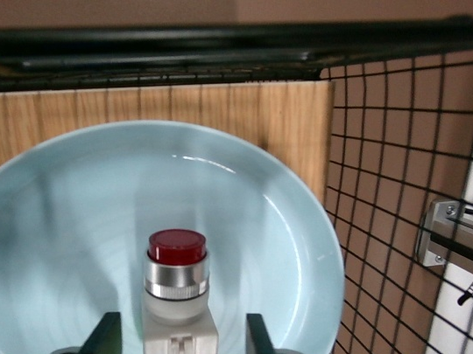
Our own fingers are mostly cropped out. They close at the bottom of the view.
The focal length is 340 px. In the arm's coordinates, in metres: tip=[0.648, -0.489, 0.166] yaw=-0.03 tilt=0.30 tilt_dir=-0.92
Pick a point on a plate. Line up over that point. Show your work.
Plate: pixel (34, 261)
Going straight down, the gripper lands at: (182, 341)
Error right in the image ~ -0.062 m
Error up in the image ~ 0.046 m
Image right, in the arm's axes = (cos(yaw), sin(yaw)) = (cos(-0.03), sin(-0.03)) = (1.000, -0.030)
Image up, in the arm's axes = (-sin(yaw), cos(yaw)) = (0.030, 1.000)
Move = error right * image right + error up * image up = -0.062 * (1.000, -0.030) + 0.046 * (0.030, 1.000) = (-0.061, 0.048) m
Target = tip + move = (0.648, -0.489) + (-0.061, 0.048) = (0.587, -0.441) m
Length of the move = sqrt((-0.061)**2 + 0.048**2) = 0.078 m
Lined up to begin with (within 0.02 m)? 0.078 >= 0.02, so no
